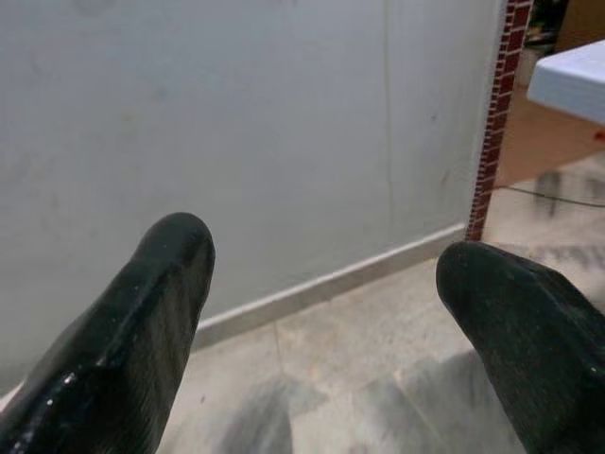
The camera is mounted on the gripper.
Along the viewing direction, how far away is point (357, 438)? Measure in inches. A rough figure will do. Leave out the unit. 33
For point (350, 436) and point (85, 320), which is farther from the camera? point (350, 436)
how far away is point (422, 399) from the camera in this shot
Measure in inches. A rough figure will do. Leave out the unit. 35
